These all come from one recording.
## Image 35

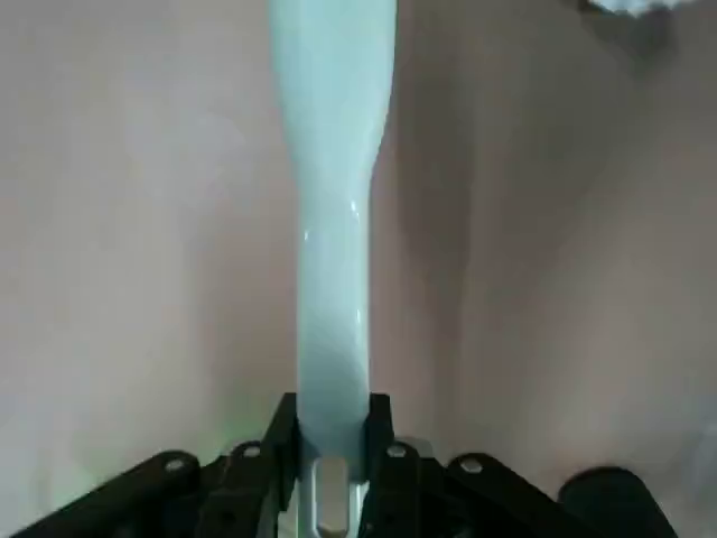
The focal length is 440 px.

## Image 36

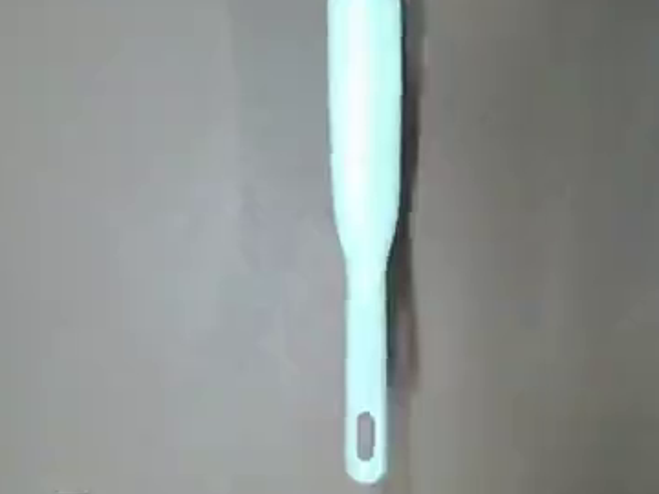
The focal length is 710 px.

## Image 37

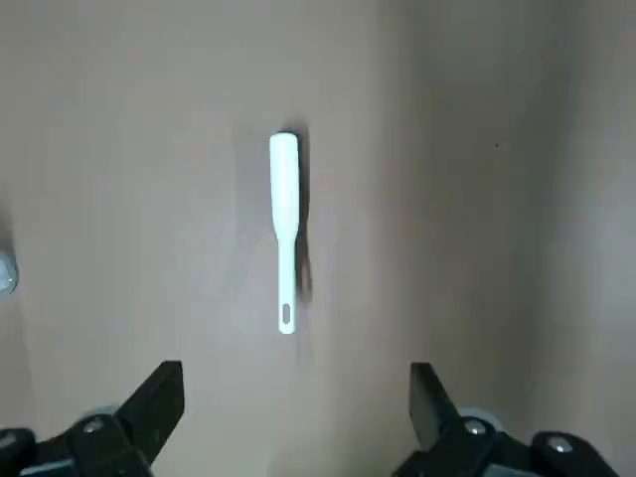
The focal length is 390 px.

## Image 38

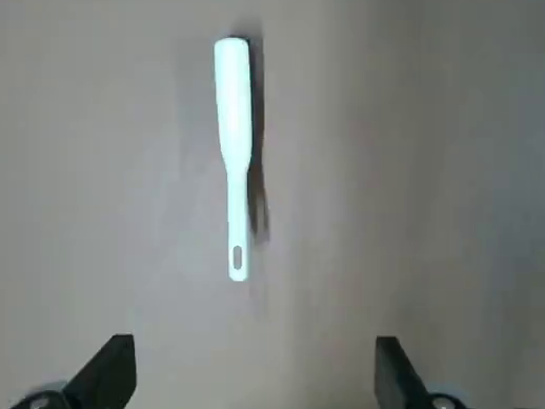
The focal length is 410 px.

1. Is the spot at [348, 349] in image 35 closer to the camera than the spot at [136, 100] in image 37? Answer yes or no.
yes
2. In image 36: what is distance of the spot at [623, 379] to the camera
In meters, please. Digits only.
0.459
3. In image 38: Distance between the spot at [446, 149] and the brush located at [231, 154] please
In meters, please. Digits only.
0.269
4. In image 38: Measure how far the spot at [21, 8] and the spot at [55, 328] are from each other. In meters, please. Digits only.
0.435
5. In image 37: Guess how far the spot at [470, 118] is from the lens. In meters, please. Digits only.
0.558
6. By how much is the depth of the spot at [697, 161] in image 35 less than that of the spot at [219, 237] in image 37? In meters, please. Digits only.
0.290
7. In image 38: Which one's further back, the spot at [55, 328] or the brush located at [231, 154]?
spot at [55, 328]
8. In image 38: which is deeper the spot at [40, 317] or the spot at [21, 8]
spot at [40, 317]
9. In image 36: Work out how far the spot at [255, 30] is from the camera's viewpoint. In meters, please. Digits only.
0.435
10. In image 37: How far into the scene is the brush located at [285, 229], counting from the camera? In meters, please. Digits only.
0.545
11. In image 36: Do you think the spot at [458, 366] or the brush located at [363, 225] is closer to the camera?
brush located at [363, 225]
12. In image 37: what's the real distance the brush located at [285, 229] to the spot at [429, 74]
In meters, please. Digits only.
0.304
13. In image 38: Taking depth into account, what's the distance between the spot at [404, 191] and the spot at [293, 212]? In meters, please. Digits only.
0.147
